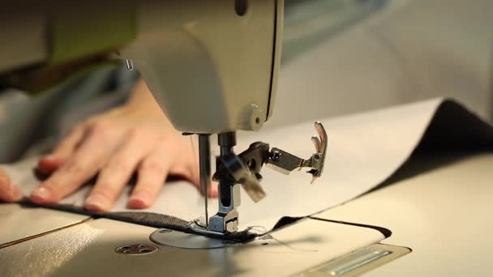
Input: Could you estimate how far the metal clamp arm @ 298,163 is from the camera?
Output: 448 millimetres
